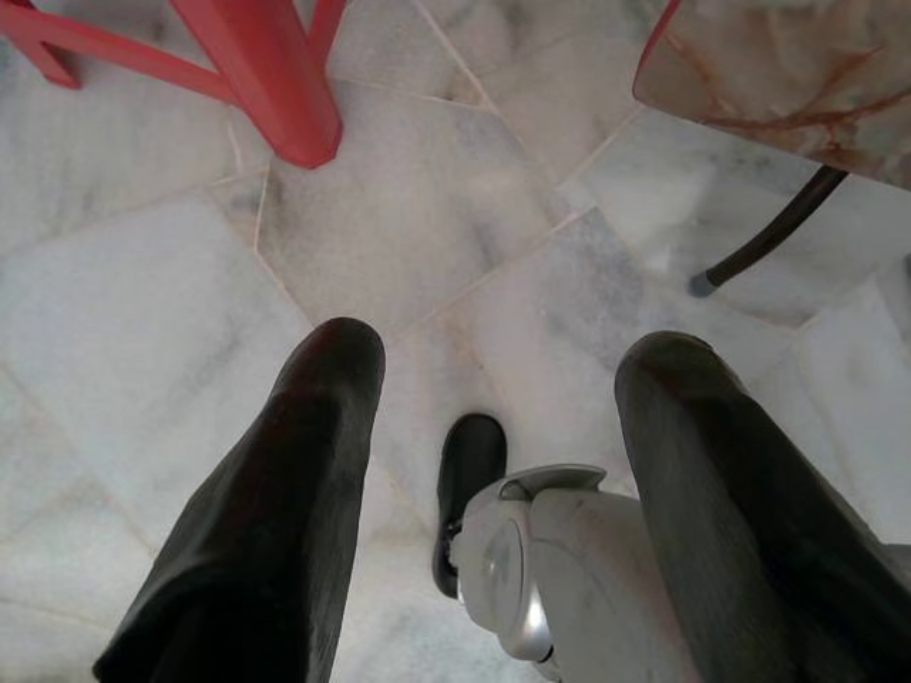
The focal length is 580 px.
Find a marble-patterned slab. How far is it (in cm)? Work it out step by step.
Location: (432, 195)
Endpoints: (283, 278), (496, 118)
Span in pixels = √((496 − 283)² + (278 − 118)²) = 266 px
Physical span ≈ 30.4 cm
Depth = focal length × physical span / span in pixels = 580 × 30.4 / 266 = 66.3 cm
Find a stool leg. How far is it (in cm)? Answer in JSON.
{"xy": [254, 41], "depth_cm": 44.7}
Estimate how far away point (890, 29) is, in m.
0.28
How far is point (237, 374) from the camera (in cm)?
64.5
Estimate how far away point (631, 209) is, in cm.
66.6
